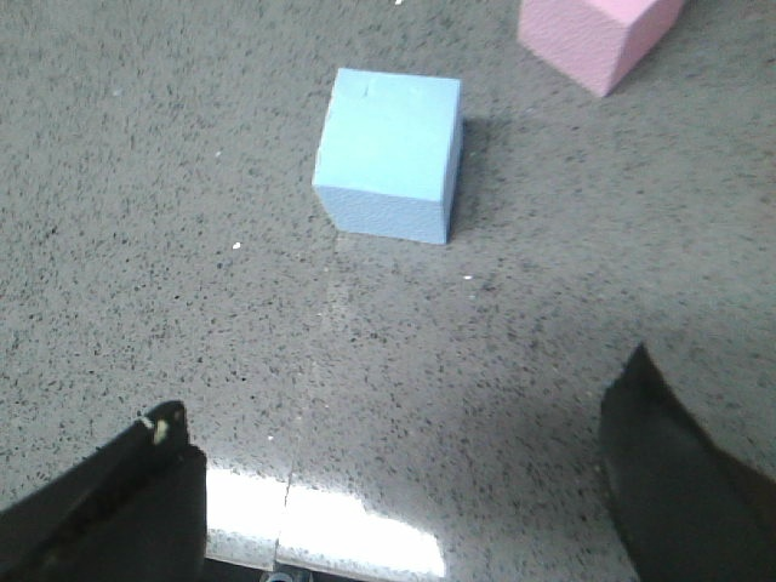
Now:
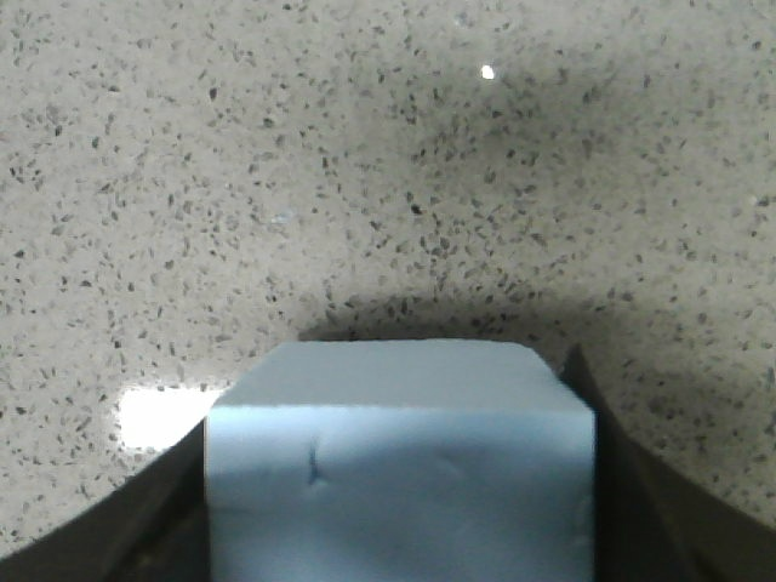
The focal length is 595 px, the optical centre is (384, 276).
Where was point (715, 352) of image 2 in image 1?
[279, 150]
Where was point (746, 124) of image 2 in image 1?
[308, 63]
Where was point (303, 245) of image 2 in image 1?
[121, 99]
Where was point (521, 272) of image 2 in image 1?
[206, 114]
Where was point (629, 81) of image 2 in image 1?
[265, 45]
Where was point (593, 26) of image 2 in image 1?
[255, 25]
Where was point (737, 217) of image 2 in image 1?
[298, 98]
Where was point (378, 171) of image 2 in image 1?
[158, 73]
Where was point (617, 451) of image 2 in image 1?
on the gripper
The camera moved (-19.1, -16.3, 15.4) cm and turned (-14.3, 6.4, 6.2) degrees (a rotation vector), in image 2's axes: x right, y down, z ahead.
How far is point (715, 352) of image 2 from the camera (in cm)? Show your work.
Match in image 1: (279, 150)
Lens distortion: small
Without the rotation = (279, 150) rotated by (14.3, -6.4, -6.2) degrees = (172, -6)
Parallax in x = 172 − 715 = -543 px
Pixels from centre = 172 − 384 = -212 px
Depth = (focal length × move right − pixels from centre × move ahead) / parallax = (595 × (-19.1) − (-212) × 15.4) / (-543) = (-11364.5 − (-3264.8)) / (-543) = -8099.7 / (-543) = 14.9 cm
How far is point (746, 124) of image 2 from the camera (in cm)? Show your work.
Match in image 1: (308, 63)
Lens distortion: small
Without the rotation = (308, 63) rotated by (14.3, -6.4, -6.2) degrees = (188, -118)
Parallax in x = 188 − 746 = -558 px
Pixels from centre = 188 − 384 = -196 px
Depth = (focal length × move right − pixels from centre × move ahead) / parallax = (595 × (-19.1) − (-196) × 15.4) / (-558) = (-11364.5 − (-3018.4)) / (-558) = -8346.1 / (-558) = 15.0 cm
